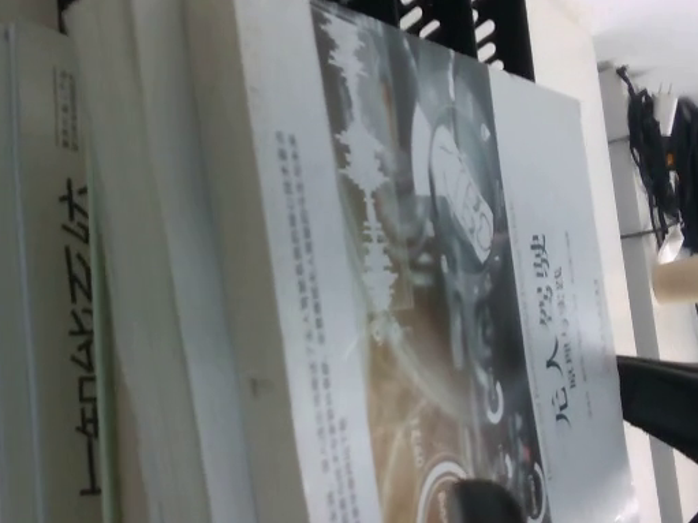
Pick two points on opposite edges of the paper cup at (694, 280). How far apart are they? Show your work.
True size ≈ 5.9 cm
Edges: (691, 255), (697, 302)
Size in pixels = √((697 − 691)² + (302 − 255)²) = 47 px
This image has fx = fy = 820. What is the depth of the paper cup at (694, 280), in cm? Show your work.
Depth = focal length × true size ÷ size in pixels = 820 × 5.9 ÷ 47 = 102.9 cm
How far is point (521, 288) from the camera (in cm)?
28.9
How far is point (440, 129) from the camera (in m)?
0.255
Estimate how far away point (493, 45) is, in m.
0.451
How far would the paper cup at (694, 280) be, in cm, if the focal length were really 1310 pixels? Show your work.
Depth = focal length × true size ÷ size in pixels = 1310 × 5.9 ÷ 47 = 164.4 cm
